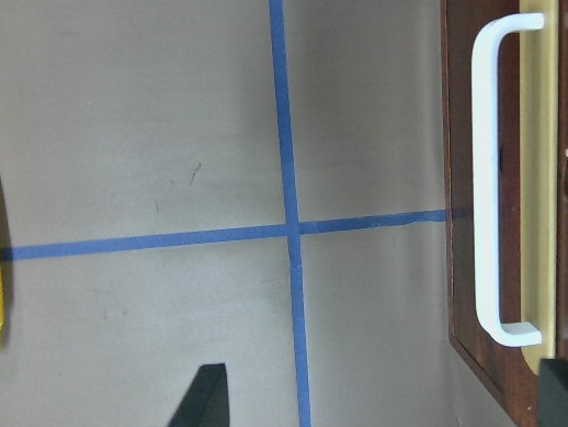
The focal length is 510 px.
**Question:** Align with the handle at (x=492, y=182): left or right?
Options: left | right
**Answer:** right

**Question:** Up or down, going by the wrist camera, to point the end effector at the handle at (x=492, y=182)?
Options: up | down
**Answer:** up

**Question:** How far should I advance the hand so its fingertips are level with the handle at (x=492, y=182)?
Options: 11 centimeters | 19 centimeters
**Answer:** 11 centimeters

